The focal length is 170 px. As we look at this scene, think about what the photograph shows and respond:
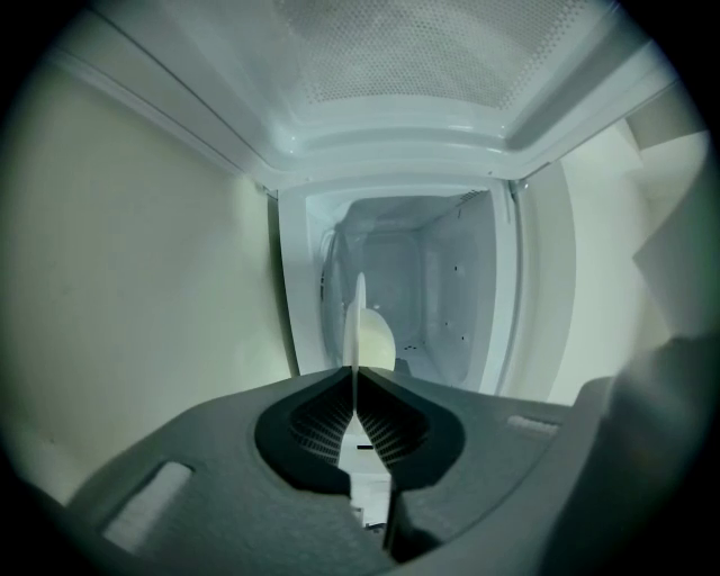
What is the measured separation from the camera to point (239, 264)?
11.8cm

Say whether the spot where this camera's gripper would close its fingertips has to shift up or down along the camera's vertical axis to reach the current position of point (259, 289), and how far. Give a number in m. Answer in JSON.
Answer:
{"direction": "up", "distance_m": 0.050}

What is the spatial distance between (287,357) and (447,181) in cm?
24.4

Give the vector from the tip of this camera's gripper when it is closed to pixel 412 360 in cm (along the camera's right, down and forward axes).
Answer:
(11.3, 11.0, 23.2)

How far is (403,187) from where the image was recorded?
137mm

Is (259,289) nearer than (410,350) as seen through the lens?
Yes

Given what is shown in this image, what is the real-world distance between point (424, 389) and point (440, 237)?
0.28 meters

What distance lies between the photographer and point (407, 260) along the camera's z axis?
396mm

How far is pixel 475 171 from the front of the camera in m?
0.11

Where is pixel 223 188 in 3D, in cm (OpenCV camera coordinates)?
(-9.7, -7.1, 9.4)

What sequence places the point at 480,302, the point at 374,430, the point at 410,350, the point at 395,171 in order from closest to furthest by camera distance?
1. the point at 374,430
2. the point at 395,171
3. the point at 480,302
4. the point at 410,350

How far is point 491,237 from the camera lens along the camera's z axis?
0.14 m

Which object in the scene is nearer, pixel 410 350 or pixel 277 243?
pixel 277 243

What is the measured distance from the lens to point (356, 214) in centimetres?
29.2

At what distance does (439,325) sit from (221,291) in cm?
36.6

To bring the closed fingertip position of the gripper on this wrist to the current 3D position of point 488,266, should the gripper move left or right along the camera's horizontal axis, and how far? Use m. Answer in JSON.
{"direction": "right", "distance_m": 0.130}

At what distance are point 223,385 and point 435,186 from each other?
235 millimetres

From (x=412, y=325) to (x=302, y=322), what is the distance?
32.8 centimetres

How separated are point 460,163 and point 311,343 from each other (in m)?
0.21

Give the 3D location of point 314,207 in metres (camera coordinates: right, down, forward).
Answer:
(-0.042, -0.078, 0.157)

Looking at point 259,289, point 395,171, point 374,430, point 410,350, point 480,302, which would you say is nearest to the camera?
point 374,430

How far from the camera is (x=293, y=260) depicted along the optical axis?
0.15m

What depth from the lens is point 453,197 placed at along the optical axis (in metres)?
0.16

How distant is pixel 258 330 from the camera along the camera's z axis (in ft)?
0.45

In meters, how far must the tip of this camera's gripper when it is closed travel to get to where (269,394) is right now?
0.07

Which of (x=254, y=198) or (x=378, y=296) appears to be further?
(x=378, y=296)

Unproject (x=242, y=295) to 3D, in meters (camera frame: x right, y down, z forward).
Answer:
(-0.092, 0.008, 0.121)
